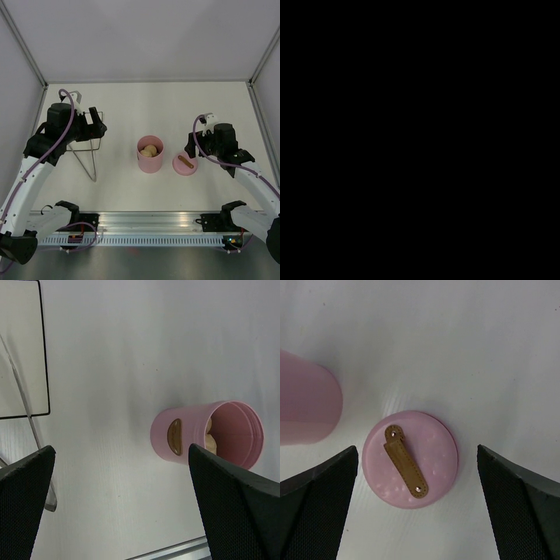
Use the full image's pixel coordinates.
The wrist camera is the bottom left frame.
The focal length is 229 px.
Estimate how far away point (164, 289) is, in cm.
46.0
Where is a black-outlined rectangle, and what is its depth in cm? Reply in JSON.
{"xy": [45, 352], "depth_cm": 37.5}
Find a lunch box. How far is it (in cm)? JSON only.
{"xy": [194, 437], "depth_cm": 30.9}
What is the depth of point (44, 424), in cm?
37.3
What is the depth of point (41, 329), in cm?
37.3
